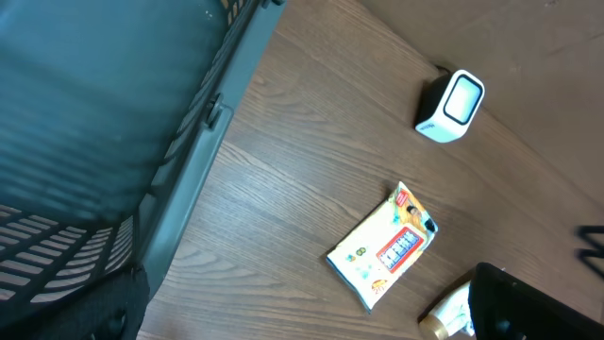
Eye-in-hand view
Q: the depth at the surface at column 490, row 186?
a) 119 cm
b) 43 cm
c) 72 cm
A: c
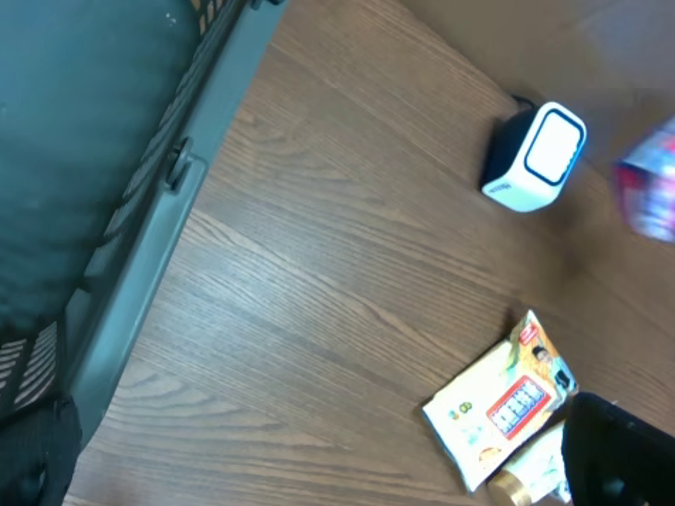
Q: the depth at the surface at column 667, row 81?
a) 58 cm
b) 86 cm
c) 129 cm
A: a
